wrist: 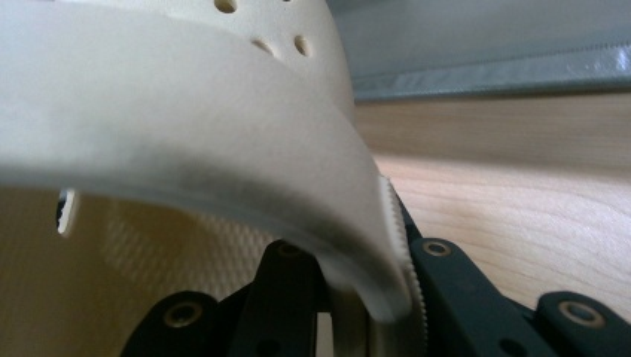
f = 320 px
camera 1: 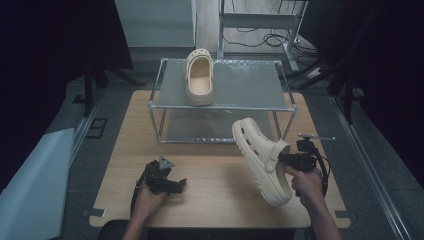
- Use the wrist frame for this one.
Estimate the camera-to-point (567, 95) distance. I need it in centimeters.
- About 19.8 cm
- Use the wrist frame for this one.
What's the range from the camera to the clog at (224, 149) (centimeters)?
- About 4.8 cm
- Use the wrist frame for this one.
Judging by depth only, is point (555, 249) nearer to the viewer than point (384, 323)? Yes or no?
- No
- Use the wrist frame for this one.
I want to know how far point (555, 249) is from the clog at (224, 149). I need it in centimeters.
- About 19.4 cm
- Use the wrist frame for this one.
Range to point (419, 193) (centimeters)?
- About 23.7 cm
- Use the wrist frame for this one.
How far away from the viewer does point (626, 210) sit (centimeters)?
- About 16.0 cm
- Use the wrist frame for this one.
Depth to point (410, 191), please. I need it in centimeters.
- About 24.3 cm
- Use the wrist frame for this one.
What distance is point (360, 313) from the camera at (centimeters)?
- About 6.8 cm
